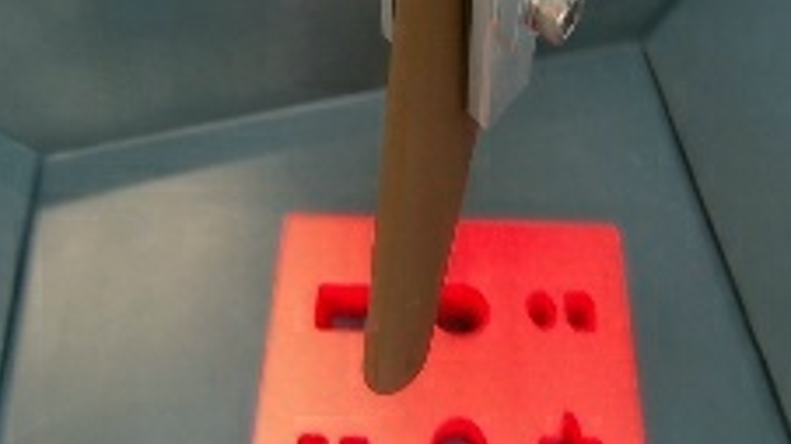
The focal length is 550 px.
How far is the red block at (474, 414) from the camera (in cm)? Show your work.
Actual size ≈ 23.0 cm
Endpoints: (257, 414), (638, 414)
Size in the image = 638 − 257 = 381 px
Depth = focal length × actual size ÷ size in the image = 550 × 23.0 ÷ 381 = 33.2 cm
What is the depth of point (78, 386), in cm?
38.4
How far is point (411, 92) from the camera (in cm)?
13.6
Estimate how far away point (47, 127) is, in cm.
44.4
